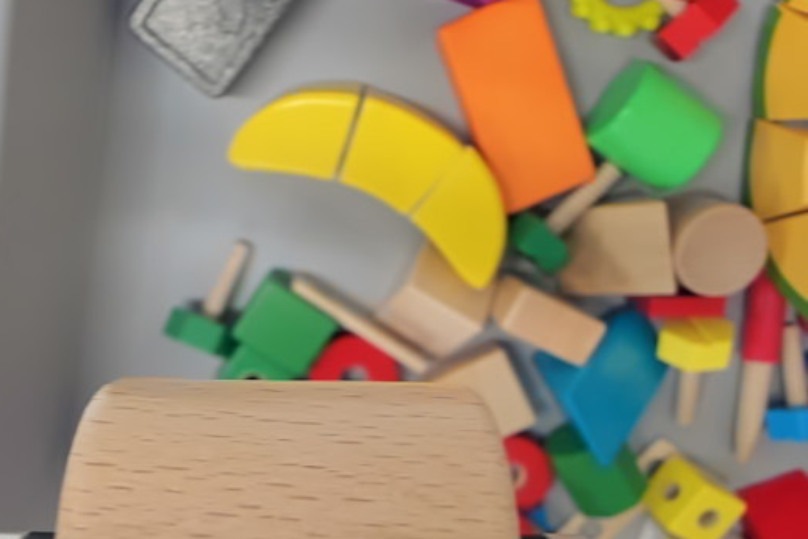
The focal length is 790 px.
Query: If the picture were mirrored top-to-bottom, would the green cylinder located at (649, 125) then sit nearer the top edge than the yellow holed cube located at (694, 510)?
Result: no
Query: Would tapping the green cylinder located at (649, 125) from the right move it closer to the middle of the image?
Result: yes
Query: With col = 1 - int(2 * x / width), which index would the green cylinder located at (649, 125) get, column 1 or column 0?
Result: column 0
